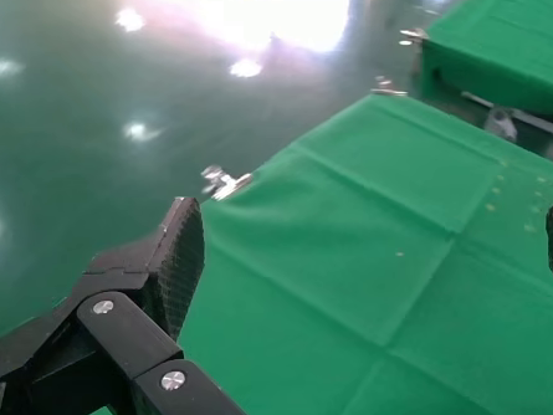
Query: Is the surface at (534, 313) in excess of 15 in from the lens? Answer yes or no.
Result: yes
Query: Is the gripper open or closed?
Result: It looks open.
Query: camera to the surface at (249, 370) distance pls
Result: 24.0 in
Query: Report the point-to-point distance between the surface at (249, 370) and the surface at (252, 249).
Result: 7.2 in
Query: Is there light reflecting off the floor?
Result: Yes, bright light is reflecting off the floor.
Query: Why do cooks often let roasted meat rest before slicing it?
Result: Resting helps the meat keep more of its juices when it is cut.
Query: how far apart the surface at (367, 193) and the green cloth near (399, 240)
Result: 4.3 in
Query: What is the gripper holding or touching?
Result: The gripper doesn't appear to be holding anything.
